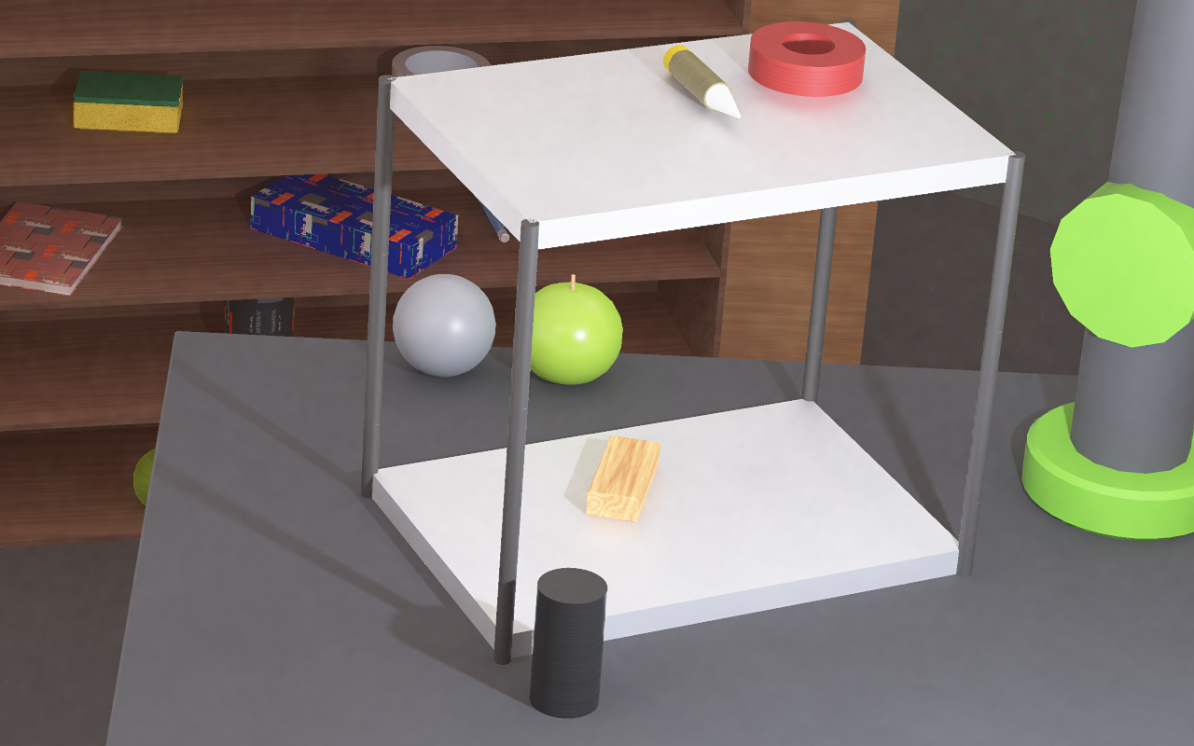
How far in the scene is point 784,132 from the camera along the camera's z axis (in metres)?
2.239

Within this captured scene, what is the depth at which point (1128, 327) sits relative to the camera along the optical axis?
92.70 inches

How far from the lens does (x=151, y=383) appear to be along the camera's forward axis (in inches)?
161.23

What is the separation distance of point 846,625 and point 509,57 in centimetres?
196.8

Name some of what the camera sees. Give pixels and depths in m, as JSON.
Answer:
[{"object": "cylinder", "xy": [568, 642], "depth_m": 2.165}, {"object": "ball", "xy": [444, 325], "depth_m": 2.501}]

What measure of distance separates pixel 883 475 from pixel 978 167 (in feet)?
0.903

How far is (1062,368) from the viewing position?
4.584 meters

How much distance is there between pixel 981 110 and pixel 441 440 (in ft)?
8.414

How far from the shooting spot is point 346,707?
2184mm

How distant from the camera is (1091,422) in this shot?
7.927 ft

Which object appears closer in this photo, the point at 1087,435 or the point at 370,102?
the point at 1087,435

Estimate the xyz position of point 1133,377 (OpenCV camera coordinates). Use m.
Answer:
(0.328, 0.003, 2.385)

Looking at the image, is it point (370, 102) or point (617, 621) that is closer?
point (617, 621)

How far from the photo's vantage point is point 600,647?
2180 mm

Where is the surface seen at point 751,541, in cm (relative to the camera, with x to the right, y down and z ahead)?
(9.3, 10.1, 234.5)

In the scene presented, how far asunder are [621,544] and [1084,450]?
1.012 ft

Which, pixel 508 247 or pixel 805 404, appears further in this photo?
pixel 508 247

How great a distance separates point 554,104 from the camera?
88.68 inches
